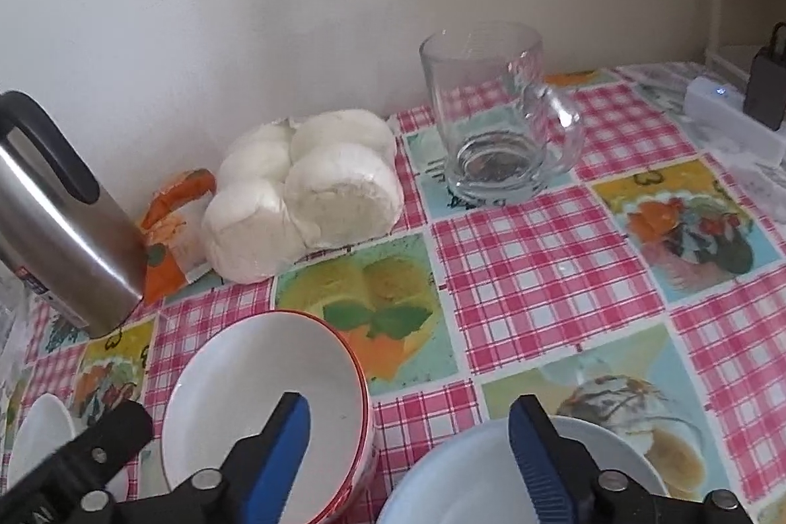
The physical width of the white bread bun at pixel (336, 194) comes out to 0.07 m.
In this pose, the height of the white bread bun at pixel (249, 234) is 0.07 m.
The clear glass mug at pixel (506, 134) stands 0.11 m high.
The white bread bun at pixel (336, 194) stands 0.07 m high.
